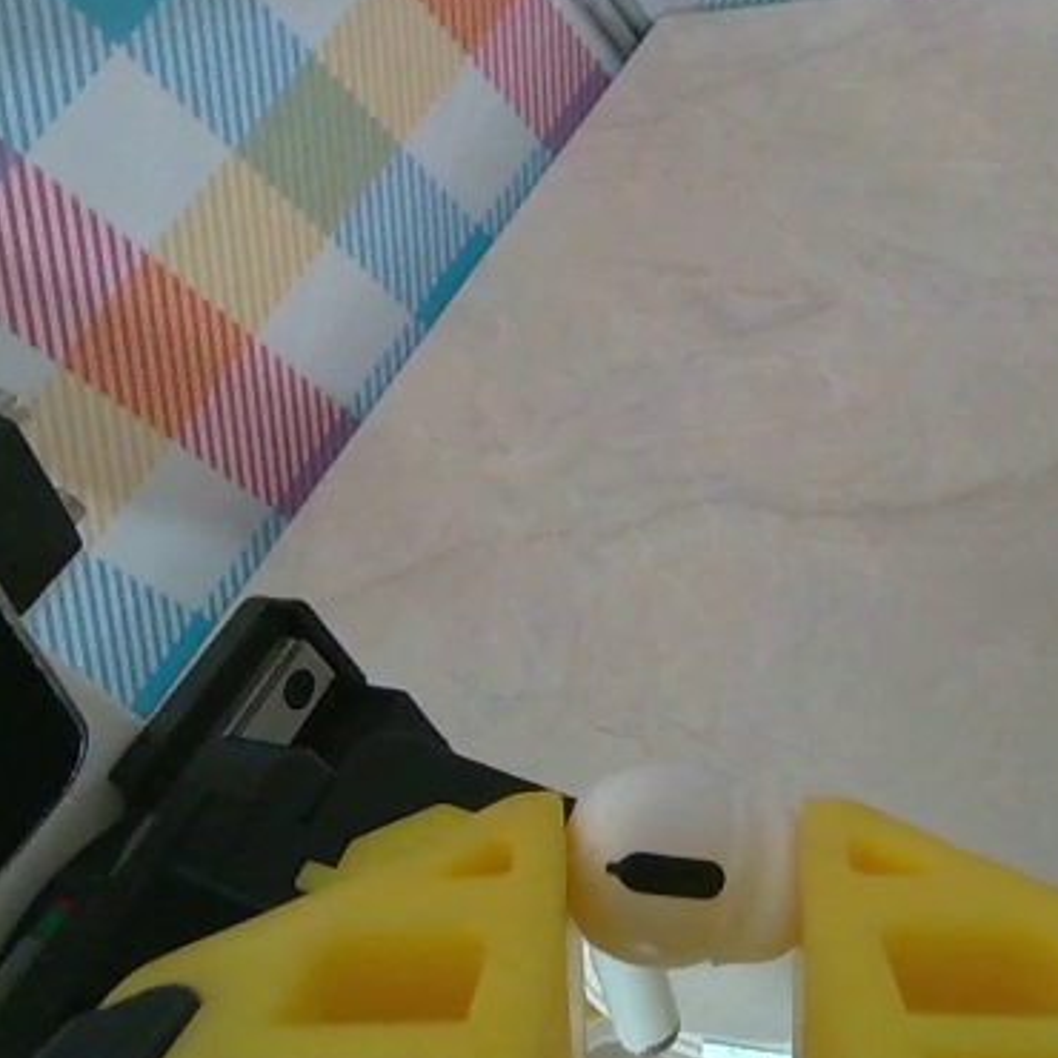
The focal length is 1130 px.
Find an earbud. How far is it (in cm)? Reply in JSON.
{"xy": [676, 850], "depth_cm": 8.3}
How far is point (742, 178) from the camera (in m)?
0.673
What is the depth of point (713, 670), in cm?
47.6
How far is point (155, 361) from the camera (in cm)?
72.2
